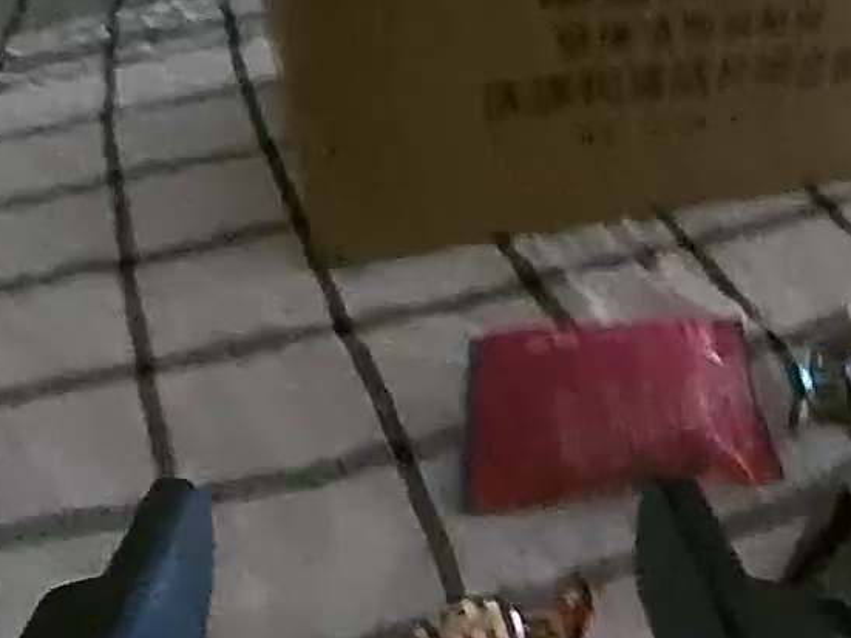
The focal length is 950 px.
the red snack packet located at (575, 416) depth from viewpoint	23 cm
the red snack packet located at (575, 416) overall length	7 cm
